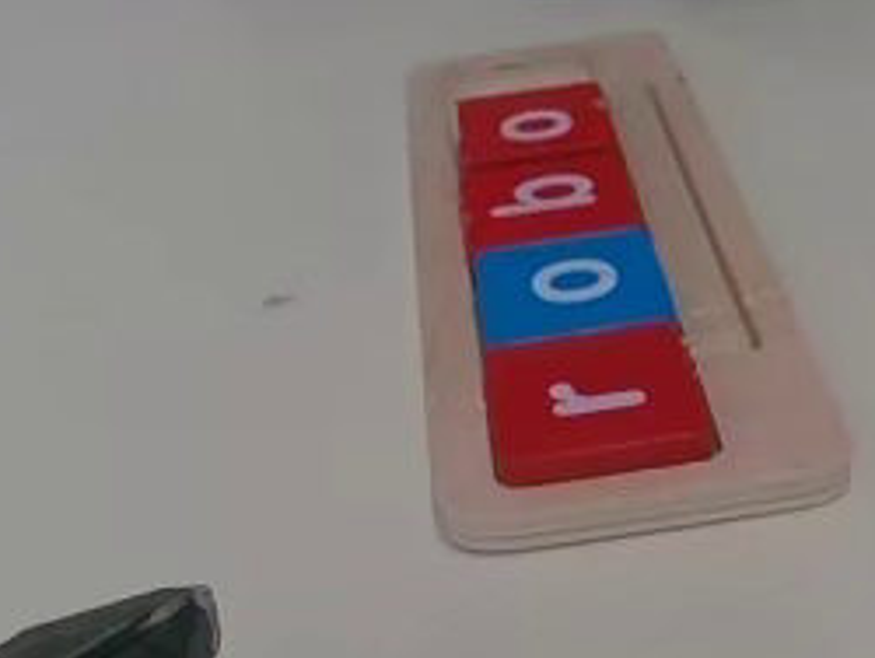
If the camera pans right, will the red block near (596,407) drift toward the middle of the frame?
Yes
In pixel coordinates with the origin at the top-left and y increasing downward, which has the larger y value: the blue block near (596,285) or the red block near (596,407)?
The red block
